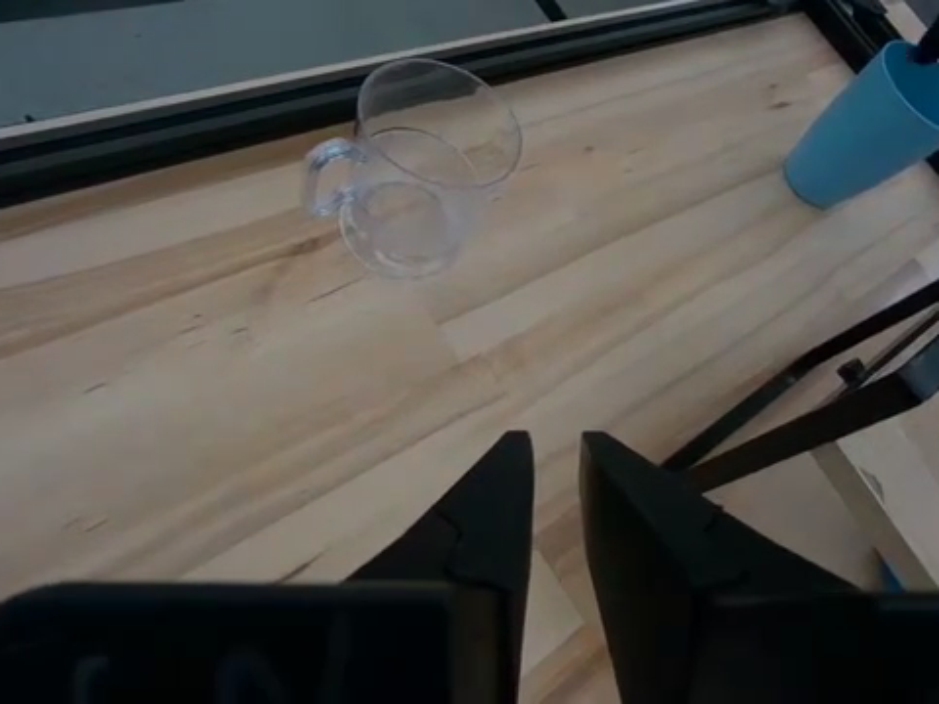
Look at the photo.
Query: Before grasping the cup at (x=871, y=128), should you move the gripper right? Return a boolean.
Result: True
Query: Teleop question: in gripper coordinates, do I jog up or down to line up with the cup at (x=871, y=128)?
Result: Up
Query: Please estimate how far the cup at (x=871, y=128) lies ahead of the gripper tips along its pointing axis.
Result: Around 13.9 in
